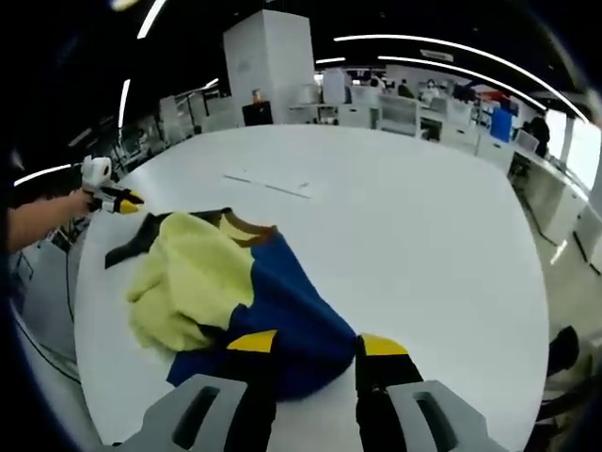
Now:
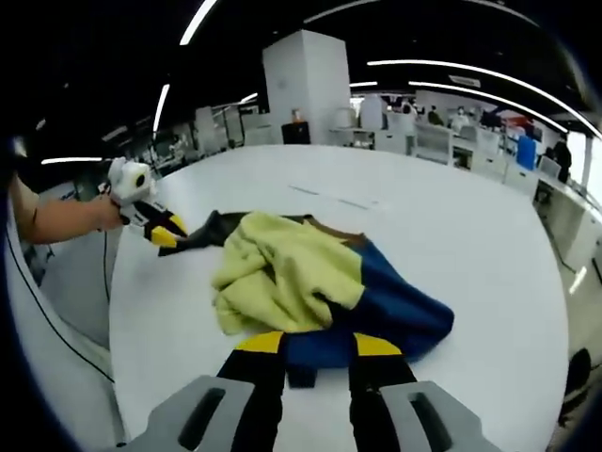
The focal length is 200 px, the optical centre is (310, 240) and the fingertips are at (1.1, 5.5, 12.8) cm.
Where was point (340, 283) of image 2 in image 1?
[208, 302]
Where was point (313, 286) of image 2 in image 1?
[176, 307]
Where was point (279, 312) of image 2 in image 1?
[170, 328]
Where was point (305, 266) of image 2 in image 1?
[175, 282]
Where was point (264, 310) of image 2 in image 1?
[157, 326]
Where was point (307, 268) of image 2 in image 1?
[176, 284]
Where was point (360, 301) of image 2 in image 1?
[232, 321]
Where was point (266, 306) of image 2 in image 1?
[161, 322]
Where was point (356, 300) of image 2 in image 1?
[226, 320]
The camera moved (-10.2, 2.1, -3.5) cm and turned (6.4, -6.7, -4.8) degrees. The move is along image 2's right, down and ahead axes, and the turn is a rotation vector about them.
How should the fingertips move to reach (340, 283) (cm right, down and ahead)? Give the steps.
Same point in image 1: (208, 302)
Lens distortion: too large to triangulate
Depth by eye: about 18.5 cm
Right of the camera = (x - centre x) * depth / focal length = (340 - 310) * 18.5 / 200 = 2.8 cm
Down from the camera = (y - centre y) * depth / focal length = (283 - 240) * 18.5 / 200 = 4.0 cm
From the fingertips = (right, down, depth) - fingertips = (2.8, 4.0, 18.5) - (1.1, 5.5, 12.8) = (1.7, -1.5, 5.7) cm
Is that point where the fingertips would close? no
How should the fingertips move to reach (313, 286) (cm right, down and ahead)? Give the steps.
Same point in image 1: (176, 307)
Lens distortion: too large to triangulate
Depth by eye: about 17.2 cm
Right of the camera = (x - centre x) * depth / focal length = (313 - 310) * 17.2 / 200 = 0.3 cm
Down from the camera = (y - centre y) * depth / focal length = (286 - 240) * 17.2 / 200 = 4.0 cm
From the fingertips = (right, down, depth) - fingertips = (0.3, 4.0, 17.2) - (1.1, 5.5, 12.8) = (-0.8, -1.5, 4.4) cm
Is that point where the fingertips would close? no
